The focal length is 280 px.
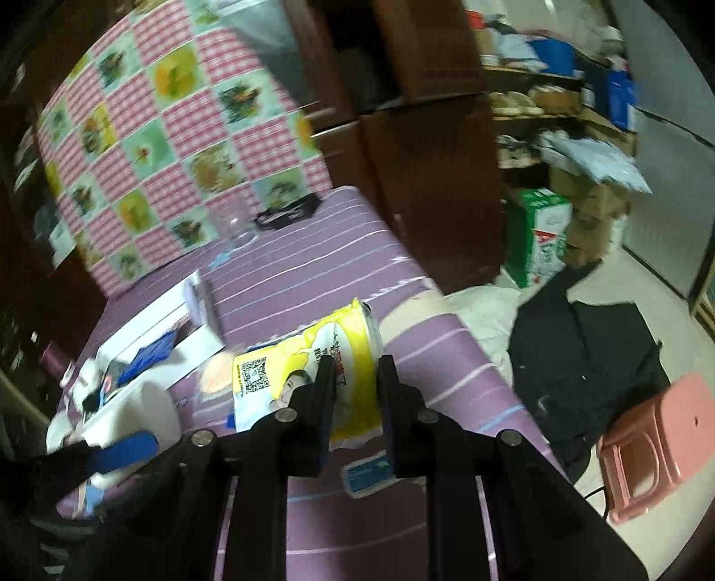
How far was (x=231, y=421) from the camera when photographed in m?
0.212

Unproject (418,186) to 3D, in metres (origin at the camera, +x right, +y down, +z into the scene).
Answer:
(0.168, -0.281, 0.662)

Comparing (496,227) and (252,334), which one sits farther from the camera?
(496,227)

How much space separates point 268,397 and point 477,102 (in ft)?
2.613

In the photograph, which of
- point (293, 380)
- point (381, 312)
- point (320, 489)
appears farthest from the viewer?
point (381, 312)

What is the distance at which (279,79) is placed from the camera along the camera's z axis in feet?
1.479

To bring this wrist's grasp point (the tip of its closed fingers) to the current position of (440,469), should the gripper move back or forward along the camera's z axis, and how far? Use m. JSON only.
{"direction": "back", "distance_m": 0.072}

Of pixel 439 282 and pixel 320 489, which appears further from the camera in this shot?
pixel 439 282

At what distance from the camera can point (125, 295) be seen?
1.966ft

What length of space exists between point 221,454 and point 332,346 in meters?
0.076

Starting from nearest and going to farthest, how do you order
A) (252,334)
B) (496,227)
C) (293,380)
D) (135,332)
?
(293,380)
(252,334)
(135,332)
(496,227)

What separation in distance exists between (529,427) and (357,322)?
0.468ft

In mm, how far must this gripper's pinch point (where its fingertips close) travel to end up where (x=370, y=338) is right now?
18

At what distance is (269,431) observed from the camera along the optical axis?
0.070m

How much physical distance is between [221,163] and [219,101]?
14.2cm

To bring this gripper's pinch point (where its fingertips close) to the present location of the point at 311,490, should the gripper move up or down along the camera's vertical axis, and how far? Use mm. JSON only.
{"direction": "down", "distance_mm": 101}

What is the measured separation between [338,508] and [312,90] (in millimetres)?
700

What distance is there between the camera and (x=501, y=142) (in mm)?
746

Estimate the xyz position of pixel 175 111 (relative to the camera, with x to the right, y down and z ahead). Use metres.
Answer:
(-0.359, -0.368, 0.372)

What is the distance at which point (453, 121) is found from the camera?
1.865 feet

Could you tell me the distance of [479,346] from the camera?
8.32 inches

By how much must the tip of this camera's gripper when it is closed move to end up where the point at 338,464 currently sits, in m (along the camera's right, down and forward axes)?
(-0.013, 0.084, 0.039)

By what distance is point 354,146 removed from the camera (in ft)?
1.905

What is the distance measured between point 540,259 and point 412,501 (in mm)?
997

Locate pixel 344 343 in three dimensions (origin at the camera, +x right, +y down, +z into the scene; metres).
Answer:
(-0.005, 0.023, 0.128)

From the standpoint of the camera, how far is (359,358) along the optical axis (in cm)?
12.3

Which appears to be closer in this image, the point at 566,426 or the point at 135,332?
the point at 135,332
